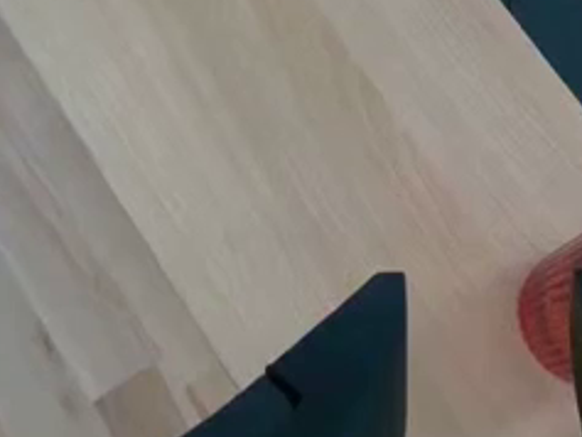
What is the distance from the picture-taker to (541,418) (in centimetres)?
31.9

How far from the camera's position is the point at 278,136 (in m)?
0.35

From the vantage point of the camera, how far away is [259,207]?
342 mm

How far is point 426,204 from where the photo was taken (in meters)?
0.34

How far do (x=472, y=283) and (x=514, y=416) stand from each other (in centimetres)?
5.7

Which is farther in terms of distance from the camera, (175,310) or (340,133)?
(175,310)

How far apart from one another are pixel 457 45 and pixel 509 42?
0.99 inches

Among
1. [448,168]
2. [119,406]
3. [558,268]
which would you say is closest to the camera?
[558,268]

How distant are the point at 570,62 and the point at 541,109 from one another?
115.7cm

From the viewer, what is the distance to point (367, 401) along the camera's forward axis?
0.07m

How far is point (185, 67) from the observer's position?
356mm

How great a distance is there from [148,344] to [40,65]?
0.600 ft

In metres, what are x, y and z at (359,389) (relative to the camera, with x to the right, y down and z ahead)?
(0.006, 0.015, 0.071)

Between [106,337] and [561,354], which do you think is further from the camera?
[106,337]

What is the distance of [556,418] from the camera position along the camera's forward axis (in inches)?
12.57

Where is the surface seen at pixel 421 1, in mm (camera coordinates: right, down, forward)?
(62, -103, 365)

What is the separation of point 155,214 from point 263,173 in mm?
47

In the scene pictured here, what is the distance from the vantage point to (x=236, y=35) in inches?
14.17

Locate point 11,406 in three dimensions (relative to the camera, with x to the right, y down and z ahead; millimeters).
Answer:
(-149, 101, 466)

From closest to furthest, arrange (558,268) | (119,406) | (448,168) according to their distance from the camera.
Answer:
(558,268) → (448,168) → (119,406)

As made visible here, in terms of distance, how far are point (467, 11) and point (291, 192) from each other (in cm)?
12.2

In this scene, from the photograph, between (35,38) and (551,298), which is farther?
(35,38)

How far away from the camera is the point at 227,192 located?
34.3cm
